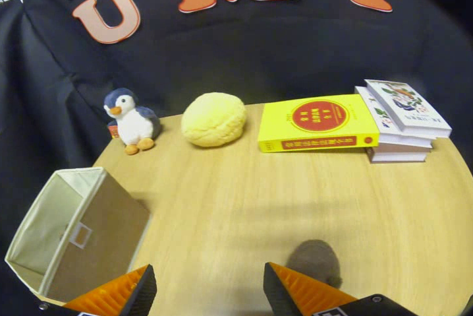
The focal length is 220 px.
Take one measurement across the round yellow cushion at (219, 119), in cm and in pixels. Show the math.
Actual span ~ 15.3 cm
Edges: (181, 119), (245, 119)
Span in pixels = 245 - 181 = 64 px
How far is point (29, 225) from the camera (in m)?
0.329
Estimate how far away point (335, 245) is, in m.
0.282
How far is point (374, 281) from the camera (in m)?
0.215
